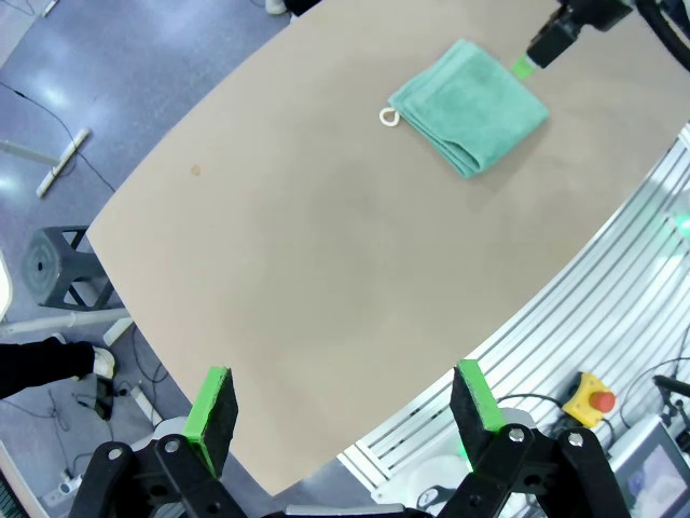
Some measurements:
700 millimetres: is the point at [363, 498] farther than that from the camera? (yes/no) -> Yes.
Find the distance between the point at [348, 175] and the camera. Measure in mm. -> Approx. 569 millimetres.
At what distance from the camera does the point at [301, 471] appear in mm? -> Approx. 563 millimetres.
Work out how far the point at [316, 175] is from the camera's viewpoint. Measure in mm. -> Approx. 576 millimetres.
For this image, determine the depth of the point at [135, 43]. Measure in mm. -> Approx. 1690 millimetres.
